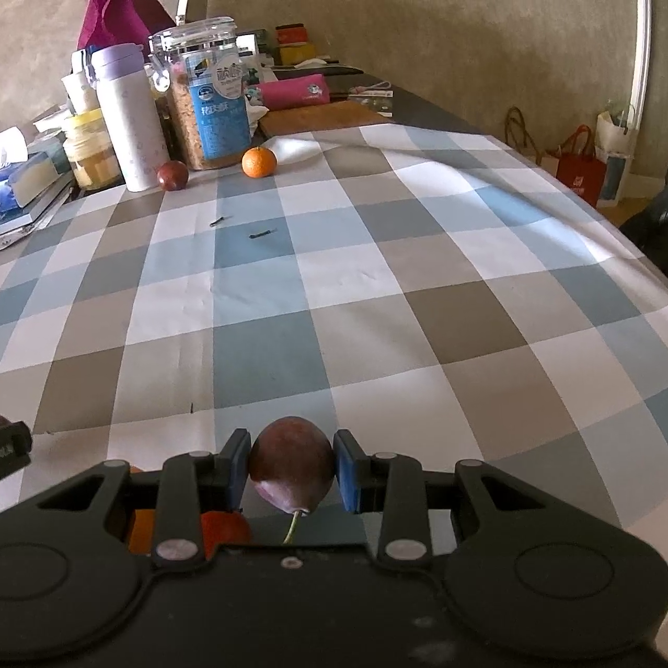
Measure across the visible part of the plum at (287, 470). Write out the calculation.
Real size ≈ 3.0 cm
Edges: (267, 500), (318, 428)
Apparent size = √((318 - 267)² + (500 - 428)²) = 88 px
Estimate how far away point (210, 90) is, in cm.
36.7
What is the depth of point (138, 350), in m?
0.247
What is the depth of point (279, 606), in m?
0.045
